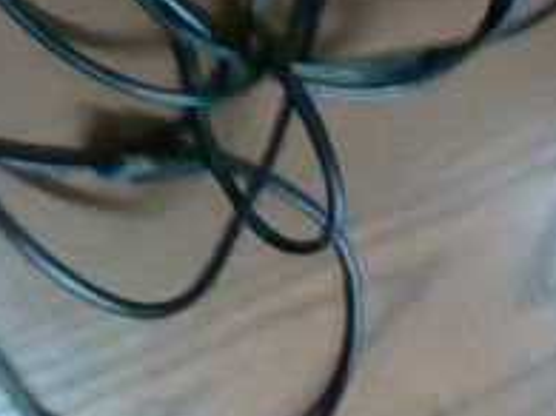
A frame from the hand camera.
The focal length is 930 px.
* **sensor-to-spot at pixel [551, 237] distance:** 40 centimeters
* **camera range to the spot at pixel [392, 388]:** 36 centimeters
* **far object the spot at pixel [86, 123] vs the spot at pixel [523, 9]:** the spot at pixel [523, 9]
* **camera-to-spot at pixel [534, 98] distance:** 37 centimeters
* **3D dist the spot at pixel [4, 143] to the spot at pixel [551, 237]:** 23 centimeters
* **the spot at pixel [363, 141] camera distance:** 33 centimeters
